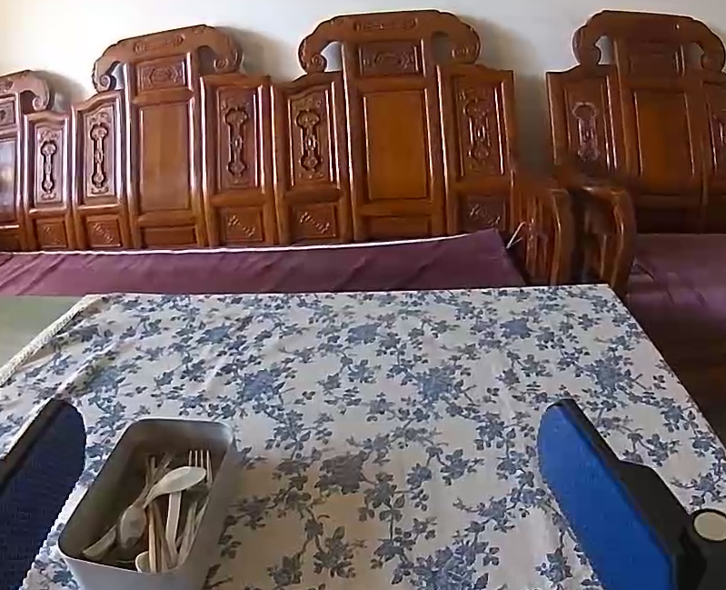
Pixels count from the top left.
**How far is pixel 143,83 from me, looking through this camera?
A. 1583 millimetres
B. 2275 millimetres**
A

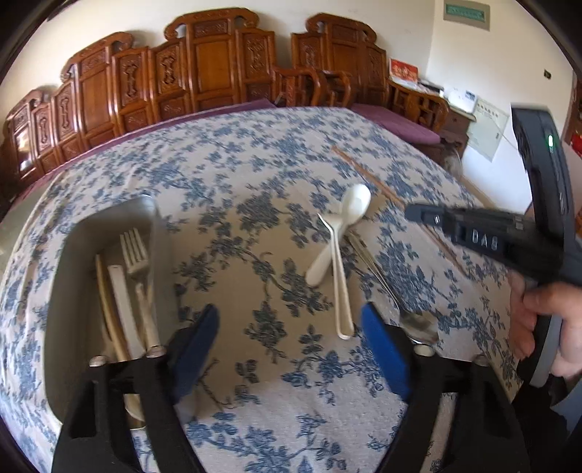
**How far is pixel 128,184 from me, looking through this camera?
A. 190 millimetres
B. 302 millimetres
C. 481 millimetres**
B

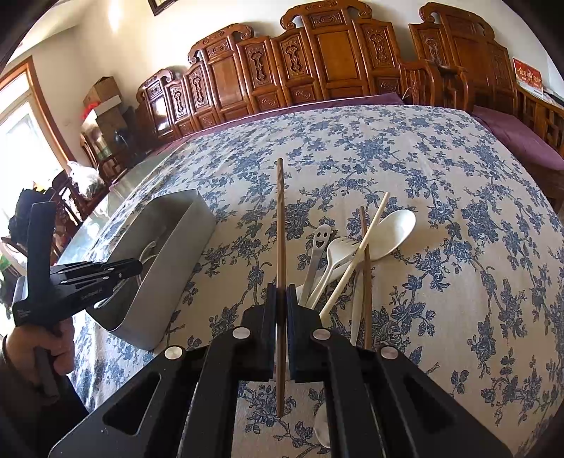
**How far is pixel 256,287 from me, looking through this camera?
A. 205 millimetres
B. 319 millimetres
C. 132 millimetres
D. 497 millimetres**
A

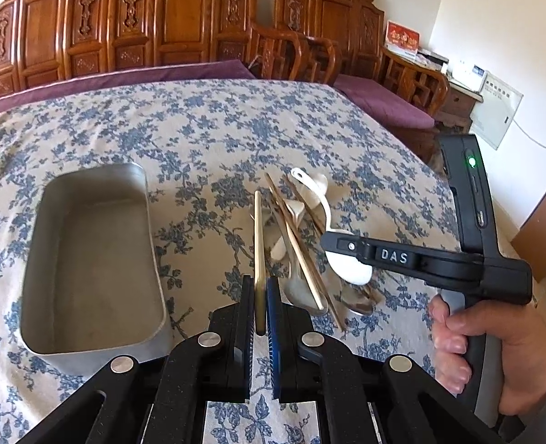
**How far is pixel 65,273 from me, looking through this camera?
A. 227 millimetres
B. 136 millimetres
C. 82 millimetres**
A

